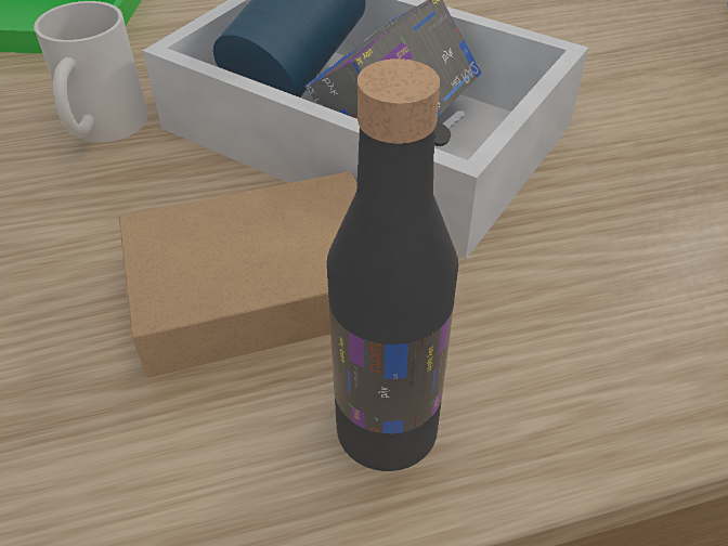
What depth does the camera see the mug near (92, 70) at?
Approximately 23 inches
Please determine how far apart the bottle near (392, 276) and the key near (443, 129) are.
Approximately 11 inches
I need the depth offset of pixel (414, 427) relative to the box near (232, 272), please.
Approximately -3 inches
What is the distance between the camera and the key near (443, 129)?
Approximately 22 inches
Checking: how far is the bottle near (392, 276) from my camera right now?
Approximately 12 inches
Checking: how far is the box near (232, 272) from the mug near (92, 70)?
Approximately 9 inches
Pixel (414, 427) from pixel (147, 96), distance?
Approximately 17 inches
